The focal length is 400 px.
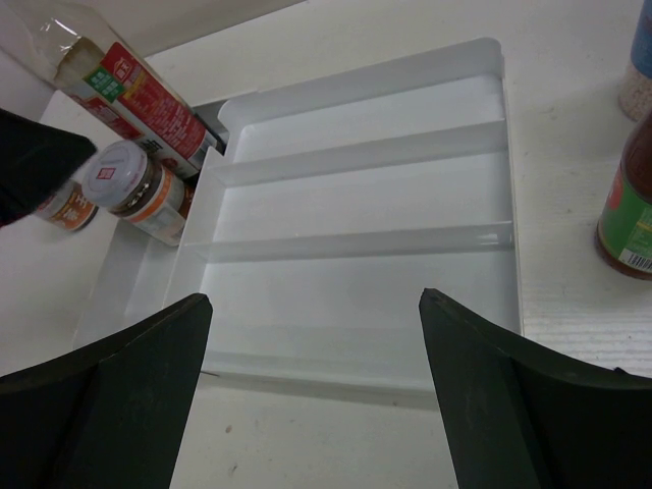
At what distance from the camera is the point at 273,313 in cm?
32.1

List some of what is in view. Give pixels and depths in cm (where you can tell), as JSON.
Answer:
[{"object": "dark bottle", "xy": [627, 204], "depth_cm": 18.8}, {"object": "pale shaker", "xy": [640, 61]}]

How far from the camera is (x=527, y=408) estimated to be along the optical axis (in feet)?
0.23

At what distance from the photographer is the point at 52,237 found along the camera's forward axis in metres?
0.51

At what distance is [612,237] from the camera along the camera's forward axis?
21.8 centimetres

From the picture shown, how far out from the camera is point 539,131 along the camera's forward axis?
0.969 ft

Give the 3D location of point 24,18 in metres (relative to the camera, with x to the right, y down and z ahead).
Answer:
(-0.205, -0.155, 0.268)

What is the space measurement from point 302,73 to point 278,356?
30.3 cm

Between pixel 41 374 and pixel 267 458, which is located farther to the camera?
pixel 267 458

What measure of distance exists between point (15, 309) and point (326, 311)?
415mm

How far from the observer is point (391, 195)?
0.32 m

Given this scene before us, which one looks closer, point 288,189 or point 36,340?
point 288,189

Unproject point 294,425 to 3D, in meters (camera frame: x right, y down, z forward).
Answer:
(-0.023, 0.124, 0.279)

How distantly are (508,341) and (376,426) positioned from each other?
19.0cm

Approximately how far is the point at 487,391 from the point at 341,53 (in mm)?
414

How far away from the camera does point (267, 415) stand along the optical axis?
0.29 metres

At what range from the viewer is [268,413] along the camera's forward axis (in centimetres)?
29.1

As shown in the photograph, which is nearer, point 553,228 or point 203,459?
point 553,228
